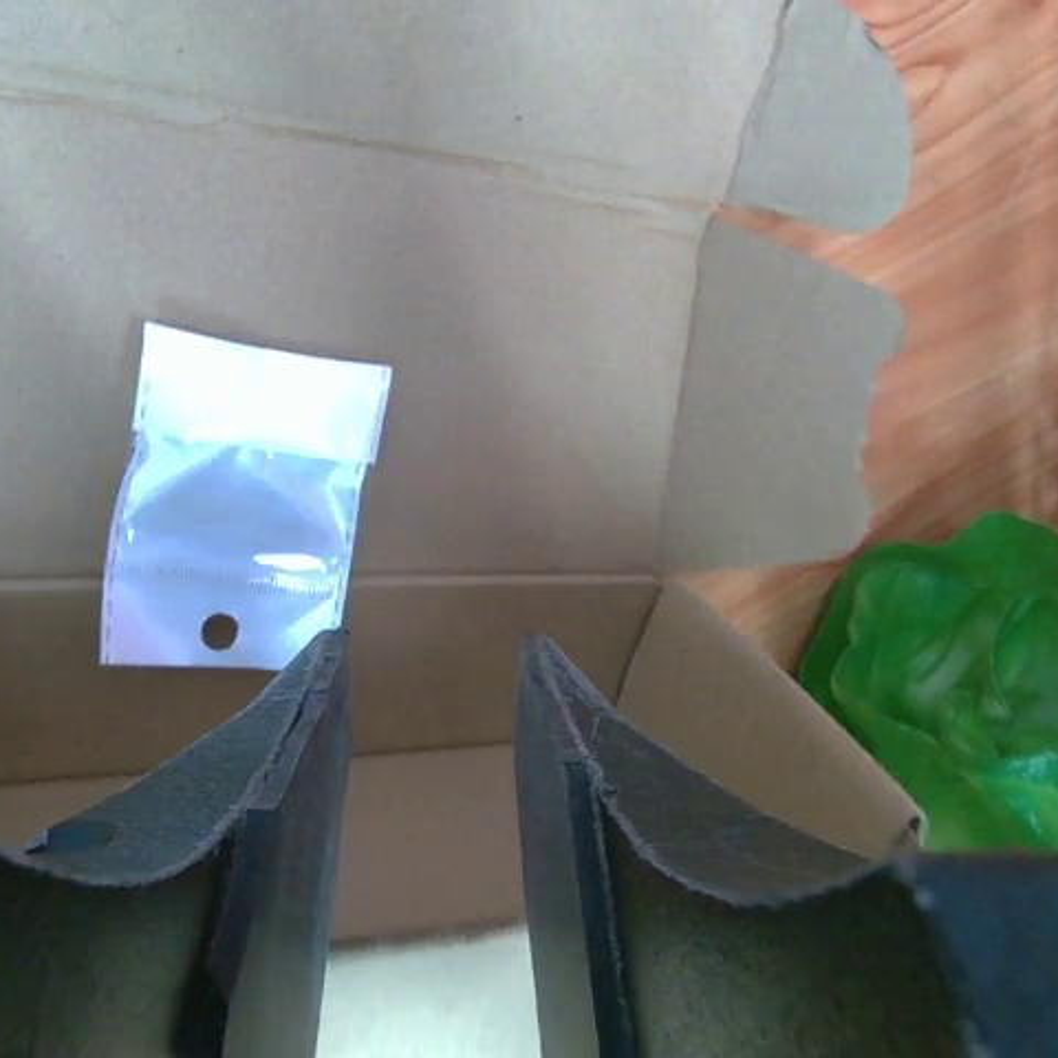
Q1. Direction in the image for moving the small white packet near <256, 419> to the small cardboard box near <400, 181>? Answer up or down.
A1. up

Q2. left or right: which way should the small white packet near <256, 419> move to be centred horizontally in the shot?
A2. right

Q3. From what you can see, is the small white packet near <256, 419> too wide to fit between fingers opened to 2.4 centimetres?
A3. Yes

